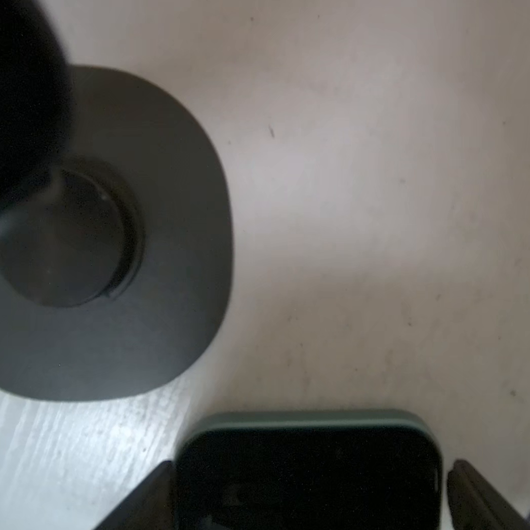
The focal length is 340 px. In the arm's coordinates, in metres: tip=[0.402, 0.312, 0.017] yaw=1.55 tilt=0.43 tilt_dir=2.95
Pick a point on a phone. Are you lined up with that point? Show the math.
Phone: pixel (309, 495)
Spot straight below the gripper: (311, 484)
Offset right in the image ≈ -0.001 m
Offset up in the image ≈ -0.002 m
Image right, in the arm's axes = (cos(yaw), sin(yaw)) = (cos(1.55), sin(1.55)) = (0.021, 1.000)
Image up, in the arm's axes = (-sin(yaw), cos(yaw)) = (-1.000, 0.021)
Move = offset right × image right + offset up × image up = -0.001 × (0.021, 1.000) + (-0.002) × (-1.000, 0.021) = (0.002, -0.001) m
New position = tip + move = (0.402, 0.312) + (0.002, -0.001) = (0.404, 0.311) m
Distance to move = √(0.002² + (-0.001)²) = 0.002 m
Lined up (within 0.02 m)? 0.002 < 0.02, so yes
